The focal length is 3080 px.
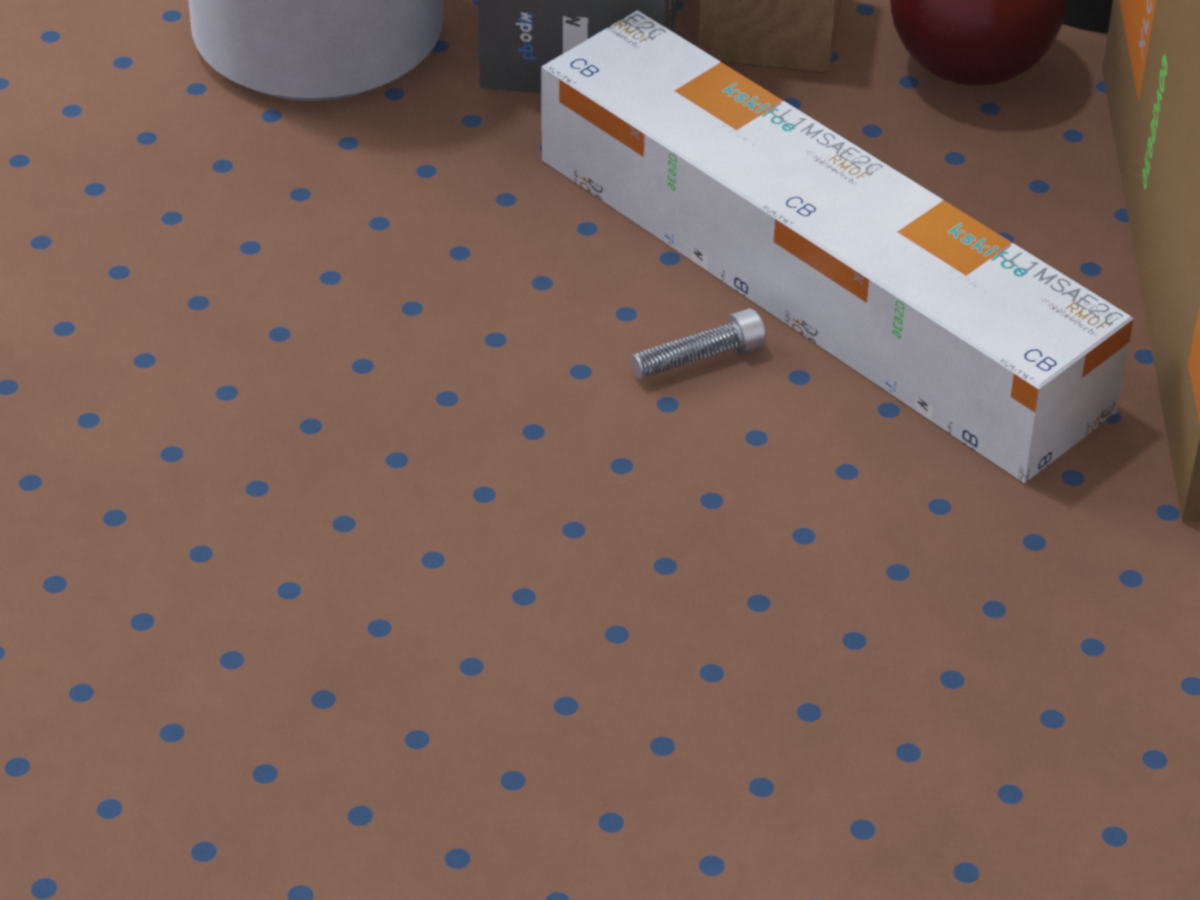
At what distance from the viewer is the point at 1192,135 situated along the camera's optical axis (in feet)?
2.81

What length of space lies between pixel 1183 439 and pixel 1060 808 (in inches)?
5.03

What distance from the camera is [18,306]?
3.037ft

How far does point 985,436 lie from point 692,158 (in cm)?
12.4

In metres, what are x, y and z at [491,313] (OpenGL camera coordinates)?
(-0.033, 0.041, -0.926)

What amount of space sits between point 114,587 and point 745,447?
0.604ft

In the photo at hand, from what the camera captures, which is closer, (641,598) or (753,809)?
(753,809)

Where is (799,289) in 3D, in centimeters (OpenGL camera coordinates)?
(5.9, 4.7, -90.9)

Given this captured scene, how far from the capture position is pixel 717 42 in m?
1.01

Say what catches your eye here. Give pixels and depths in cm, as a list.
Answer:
- bolt (703, 345): 90.4 cm

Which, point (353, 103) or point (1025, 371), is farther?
point (353, 103)

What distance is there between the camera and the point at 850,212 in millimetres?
901

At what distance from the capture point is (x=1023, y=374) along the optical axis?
0.85 m

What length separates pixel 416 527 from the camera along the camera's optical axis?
863 mm

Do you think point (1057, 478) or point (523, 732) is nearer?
point (523, 732)

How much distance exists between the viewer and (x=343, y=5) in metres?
0.96

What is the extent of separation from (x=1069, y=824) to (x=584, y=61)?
0.30 m

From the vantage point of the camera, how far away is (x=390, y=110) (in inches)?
39.14
